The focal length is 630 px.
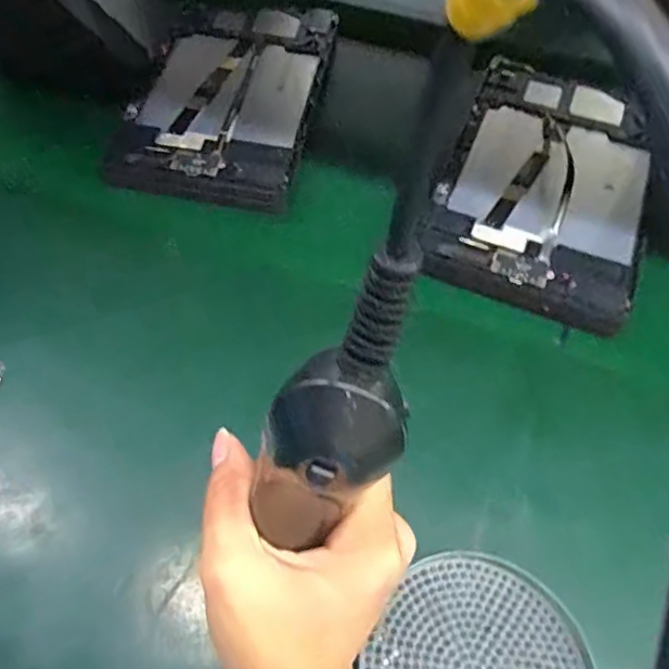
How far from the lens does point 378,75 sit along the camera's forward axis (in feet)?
2.09

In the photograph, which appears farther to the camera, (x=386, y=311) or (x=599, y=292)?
(x=599, y=292)

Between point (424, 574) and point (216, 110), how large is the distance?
1.219ft

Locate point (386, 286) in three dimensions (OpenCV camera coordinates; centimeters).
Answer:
(1.0, -1.0, 13.0)

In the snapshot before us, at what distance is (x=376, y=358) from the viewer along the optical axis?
0.480 ft

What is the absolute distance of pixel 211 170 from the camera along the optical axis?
1.509 feet

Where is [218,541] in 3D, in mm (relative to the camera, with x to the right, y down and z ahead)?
(-43, 75, 225)

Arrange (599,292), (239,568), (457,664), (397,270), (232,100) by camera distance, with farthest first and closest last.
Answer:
(232,100) > (599,292) > (457,664) > (239,568) > (397,270)

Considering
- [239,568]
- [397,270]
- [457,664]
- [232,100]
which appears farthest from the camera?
[232,100]

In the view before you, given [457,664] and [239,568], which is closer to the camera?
[239,568]

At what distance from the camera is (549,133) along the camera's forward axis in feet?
1.68

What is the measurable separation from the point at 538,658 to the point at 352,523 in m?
0.18

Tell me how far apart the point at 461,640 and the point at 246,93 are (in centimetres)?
41.8

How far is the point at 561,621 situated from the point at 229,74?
1.506 ft

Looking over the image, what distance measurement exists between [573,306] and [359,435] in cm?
32.0

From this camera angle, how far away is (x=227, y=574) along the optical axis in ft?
0.72

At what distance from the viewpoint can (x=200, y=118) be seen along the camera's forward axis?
0.49 m

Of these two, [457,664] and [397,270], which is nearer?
[397,270]

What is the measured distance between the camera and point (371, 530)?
0.22 metres

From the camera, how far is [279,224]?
48.2 centimetres

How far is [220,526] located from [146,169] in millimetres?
319

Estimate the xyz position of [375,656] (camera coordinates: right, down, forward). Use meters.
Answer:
(0.019, 0.162, 0.323)

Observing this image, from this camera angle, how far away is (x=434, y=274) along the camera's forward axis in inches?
17.90
